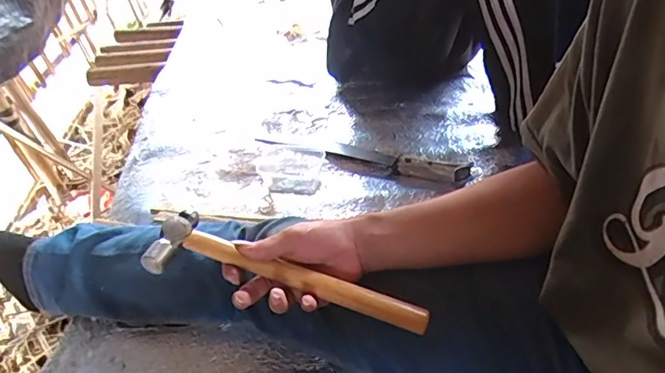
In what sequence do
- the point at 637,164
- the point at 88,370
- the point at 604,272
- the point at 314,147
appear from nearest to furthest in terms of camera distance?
1. the point at 637,164
2. the point at 604,272
3. the point at 88,370
4. the point at 314,147

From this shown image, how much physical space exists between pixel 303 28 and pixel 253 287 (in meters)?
0.887

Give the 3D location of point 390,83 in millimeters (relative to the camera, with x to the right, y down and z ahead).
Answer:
(116, -208, 970)

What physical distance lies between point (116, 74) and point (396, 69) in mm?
716

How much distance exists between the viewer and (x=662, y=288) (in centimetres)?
29.7

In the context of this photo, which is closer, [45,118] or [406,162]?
[406,162]

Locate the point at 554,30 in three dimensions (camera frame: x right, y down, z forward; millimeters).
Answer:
(325, -228, 704)

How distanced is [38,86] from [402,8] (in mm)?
1329

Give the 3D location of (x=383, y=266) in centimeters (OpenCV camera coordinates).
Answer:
(5.1, 8.1, 48.8)

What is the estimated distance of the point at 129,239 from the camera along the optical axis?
25.95 inches

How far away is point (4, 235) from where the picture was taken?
705 millimetres

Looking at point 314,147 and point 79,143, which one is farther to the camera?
point 79,143

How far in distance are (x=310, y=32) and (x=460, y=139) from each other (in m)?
0.525

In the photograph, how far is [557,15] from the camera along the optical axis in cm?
69.3

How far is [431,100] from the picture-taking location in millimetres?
962

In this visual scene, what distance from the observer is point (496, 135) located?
0.879 m

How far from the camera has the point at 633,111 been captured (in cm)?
29.7

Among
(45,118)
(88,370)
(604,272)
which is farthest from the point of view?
(45,118)

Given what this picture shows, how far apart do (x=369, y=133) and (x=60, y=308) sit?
22.61 inches

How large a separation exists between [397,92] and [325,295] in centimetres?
60.5

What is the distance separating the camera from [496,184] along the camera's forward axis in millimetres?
489

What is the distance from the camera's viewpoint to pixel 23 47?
1201mm

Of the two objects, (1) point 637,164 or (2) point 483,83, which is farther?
(2) point 483,83
